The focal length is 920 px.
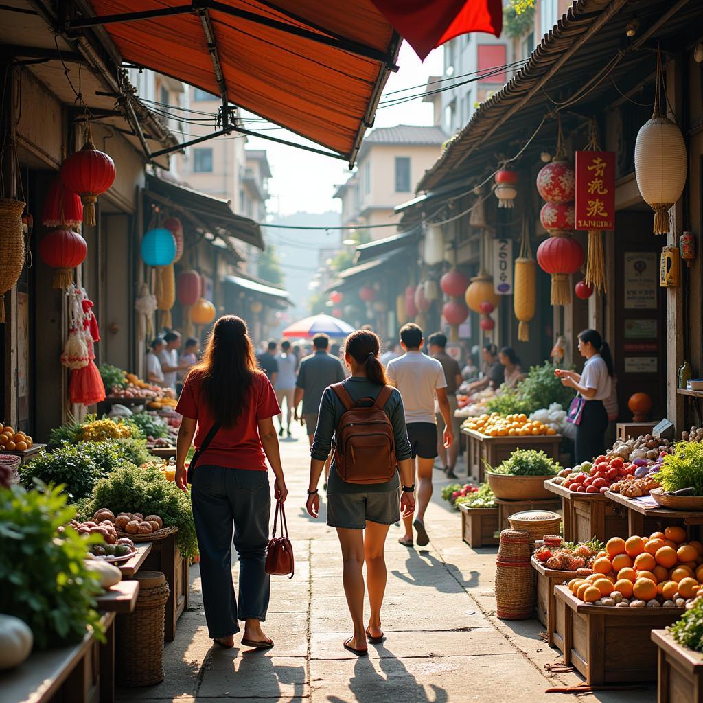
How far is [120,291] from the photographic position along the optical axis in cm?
1466

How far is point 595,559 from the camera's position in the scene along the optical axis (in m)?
5.84

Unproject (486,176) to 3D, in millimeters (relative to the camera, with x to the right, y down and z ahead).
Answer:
(2282, -2955, 15516)

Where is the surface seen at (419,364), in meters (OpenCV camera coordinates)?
(0.66, 0.12, 8.89)

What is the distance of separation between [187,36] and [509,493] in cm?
505

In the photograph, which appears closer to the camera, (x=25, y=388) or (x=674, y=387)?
(x=674, y=387)

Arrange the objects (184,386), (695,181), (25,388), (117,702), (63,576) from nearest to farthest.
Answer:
(63,576) < (117,702) < (184,386) < (695,181) < (25,388)

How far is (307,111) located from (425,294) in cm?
1447

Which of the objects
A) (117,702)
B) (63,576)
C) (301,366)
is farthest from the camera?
(301,366)

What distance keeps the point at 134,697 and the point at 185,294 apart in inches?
577

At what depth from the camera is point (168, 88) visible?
2439cm

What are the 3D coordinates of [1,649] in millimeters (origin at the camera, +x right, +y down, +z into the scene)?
(-1184, 1005, 3098)

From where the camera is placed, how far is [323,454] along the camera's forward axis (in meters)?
5.92

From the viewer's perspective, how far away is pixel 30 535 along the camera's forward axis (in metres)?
3.22

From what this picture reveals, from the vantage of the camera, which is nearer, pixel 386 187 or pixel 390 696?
pixel 390 696

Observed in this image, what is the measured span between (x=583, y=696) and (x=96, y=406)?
28.3 ft

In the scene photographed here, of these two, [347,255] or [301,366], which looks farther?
[347,255]

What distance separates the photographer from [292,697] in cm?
505

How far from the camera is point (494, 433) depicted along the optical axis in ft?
35.5

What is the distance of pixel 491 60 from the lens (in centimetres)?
2894

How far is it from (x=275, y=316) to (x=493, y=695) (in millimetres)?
60509

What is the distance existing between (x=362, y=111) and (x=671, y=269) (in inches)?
120

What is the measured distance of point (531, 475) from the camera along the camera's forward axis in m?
8.74
